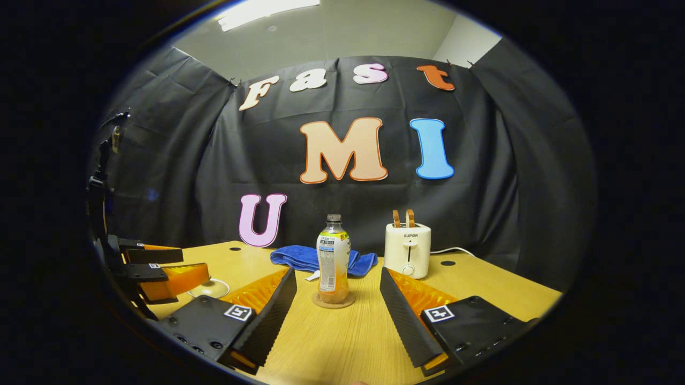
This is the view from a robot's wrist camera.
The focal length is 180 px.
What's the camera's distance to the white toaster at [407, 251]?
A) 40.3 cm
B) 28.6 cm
A
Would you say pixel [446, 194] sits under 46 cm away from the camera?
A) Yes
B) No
B
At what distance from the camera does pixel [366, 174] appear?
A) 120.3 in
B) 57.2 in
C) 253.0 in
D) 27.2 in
D
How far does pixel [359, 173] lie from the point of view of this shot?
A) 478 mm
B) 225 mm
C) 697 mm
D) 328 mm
C
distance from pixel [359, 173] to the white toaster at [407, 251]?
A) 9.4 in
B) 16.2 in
B
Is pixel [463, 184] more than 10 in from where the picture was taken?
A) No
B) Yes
B
